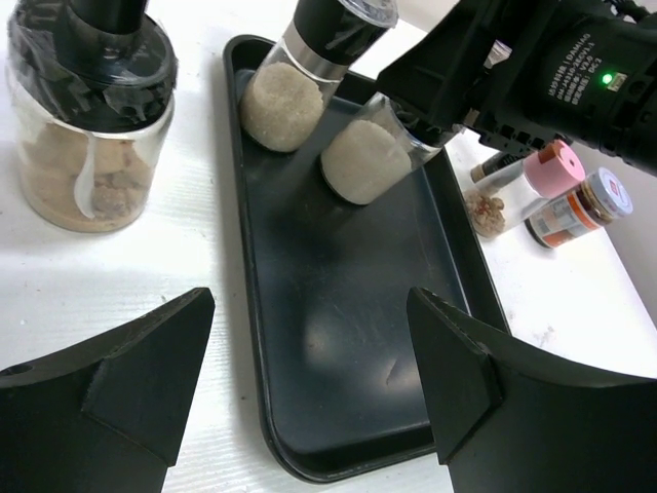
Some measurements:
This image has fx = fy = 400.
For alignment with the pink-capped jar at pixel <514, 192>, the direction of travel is right.
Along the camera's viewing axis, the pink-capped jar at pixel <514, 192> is 0.395 meters out.
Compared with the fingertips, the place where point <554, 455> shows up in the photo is lower.
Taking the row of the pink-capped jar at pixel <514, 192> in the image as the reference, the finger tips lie below it.
